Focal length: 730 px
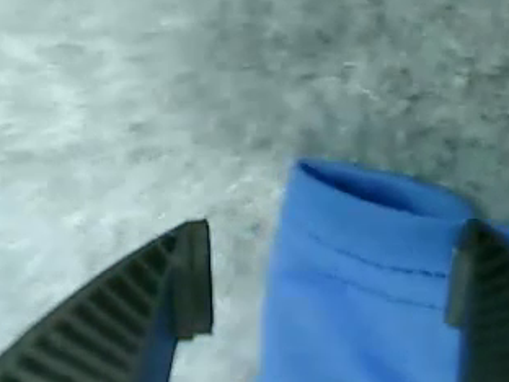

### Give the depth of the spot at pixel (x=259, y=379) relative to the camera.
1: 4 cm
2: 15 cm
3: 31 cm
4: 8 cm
2

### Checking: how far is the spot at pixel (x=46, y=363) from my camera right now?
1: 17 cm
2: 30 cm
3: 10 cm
3

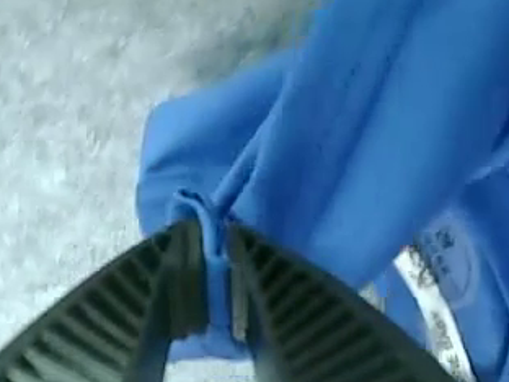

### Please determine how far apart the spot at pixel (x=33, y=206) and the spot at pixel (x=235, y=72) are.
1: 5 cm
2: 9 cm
2

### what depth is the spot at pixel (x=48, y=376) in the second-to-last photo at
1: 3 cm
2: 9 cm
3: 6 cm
2

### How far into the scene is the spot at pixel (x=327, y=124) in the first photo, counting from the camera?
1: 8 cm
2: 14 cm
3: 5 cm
2

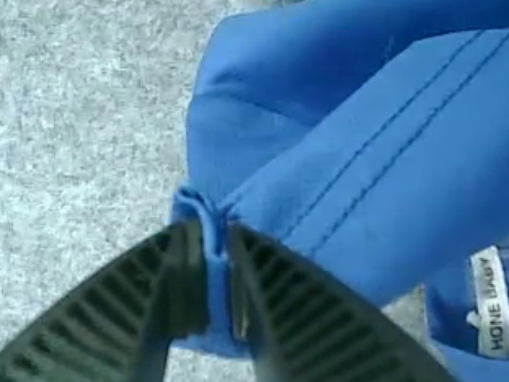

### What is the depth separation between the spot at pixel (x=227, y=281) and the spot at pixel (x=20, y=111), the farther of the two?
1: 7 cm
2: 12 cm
2

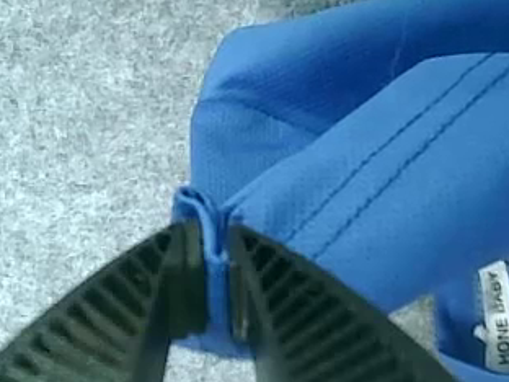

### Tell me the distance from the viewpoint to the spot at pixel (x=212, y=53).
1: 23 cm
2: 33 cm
1

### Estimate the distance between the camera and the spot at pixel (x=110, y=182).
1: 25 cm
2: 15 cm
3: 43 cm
1

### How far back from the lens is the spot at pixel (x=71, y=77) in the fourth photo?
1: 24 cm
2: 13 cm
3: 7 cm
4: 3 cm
1

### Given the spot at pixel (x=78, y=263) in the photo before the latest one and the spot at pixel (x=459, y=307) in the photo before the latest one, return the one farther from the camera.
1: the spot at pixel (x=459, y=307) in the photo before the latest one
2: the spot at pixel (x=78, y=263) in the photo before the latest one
2

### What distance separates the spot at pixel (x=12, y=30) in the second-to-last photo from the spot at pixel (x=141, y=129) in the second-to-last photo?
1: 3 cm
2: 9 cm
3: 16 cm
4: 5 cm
4

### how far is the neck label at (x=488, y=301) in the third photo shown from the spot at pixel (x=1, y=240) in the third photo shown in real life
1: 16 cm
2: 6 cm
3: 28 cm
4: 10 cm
1

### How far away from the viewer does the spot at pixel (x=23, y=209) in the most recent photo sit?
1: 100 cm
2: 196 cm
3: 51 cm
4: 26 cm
4

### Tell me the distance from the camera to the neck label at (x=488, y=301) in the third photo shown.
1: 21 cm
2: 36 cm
1

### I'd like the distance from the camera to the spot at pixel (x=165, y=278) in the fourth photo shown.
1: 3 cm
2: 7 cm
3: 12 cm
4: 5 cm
3

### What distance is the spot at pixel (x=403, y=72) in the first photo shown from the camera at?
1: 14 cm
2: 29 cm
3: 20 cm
1

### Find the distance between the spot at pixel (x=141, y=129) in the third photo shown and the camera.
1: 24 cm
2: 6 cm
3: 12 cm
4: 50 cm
1

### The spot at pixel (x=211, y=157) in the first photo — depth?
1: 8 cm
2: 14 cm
2

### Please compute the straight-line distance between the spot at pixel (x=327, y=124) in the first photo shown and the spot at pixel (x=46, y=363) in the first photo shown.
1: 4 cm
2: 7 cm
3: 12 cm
2

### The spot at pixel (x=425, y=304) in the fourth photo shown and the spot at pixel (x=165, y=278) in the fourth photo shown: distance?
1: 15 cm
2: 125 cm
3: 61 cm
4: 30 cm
1

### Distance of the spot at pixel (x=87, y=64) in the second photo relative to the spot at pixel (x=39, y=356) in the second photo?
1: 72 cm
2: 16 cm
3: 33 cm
2

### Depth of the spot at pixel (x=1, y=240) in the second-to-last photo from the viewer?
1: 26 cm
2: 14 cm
1

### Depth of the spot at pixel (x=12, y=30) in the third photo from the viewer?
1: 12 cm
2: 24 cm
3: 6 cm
2

